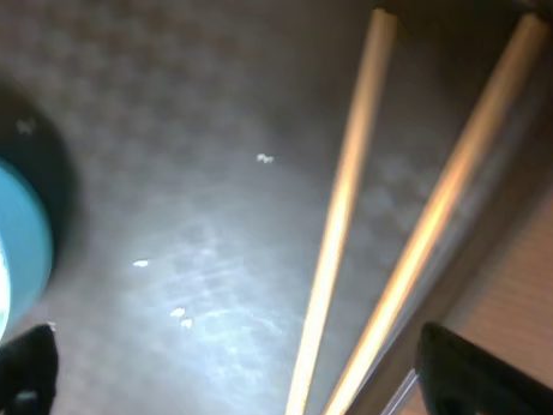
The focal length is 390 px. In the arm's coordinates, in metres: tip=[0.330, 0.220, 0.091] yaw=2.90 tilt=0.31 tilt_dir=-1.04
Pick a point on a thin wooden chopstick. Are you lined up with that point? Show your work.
Thin wooden chopstick: pixel (529, 35)
Spot straight below the gripper: (285, 245)
Error right in the picture: about 0.091 m
Error up in the picture: about 0.091 m
Picture right, in the arm's axes = (cos(yaw), sin(yaw)) = (cos(2.90), sin(2.90)) = (-0.971, 0.239)
Picture up, in the arm's axes = (-sin(yaw), cos(yaw)) = (-0.239, -0.971)
Move = error right * picture right + error up * picture up = 0.091 * (-0.971, 0.239) + 0.091 * (-0.239, -0.971) = (-0.110, -0.067) m
Target = tip + move = (0.330, 0.220) + (-0.110, -0.067) = (0.220, 0.153) m
Distance to move = sqrt((-0.110)^2 + (-0.067)^2) = 0.129 m
Lined up (within 0.02 m)? 0.129 >= 0.02, so no
